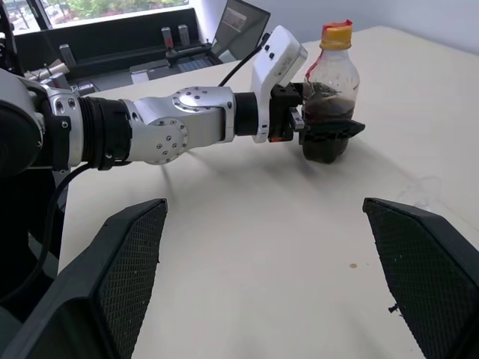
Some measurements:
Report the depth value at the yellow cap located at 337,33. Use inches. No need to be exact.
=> 12 in, roughly.
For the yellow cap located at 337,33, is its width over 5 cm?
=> No
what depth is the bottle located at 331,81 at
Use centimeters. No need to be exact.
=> Roughly 32 cm from the viewpoint.
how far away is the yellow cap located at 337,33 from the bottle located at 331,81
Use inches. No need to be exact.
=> Around 2 in, point to point.
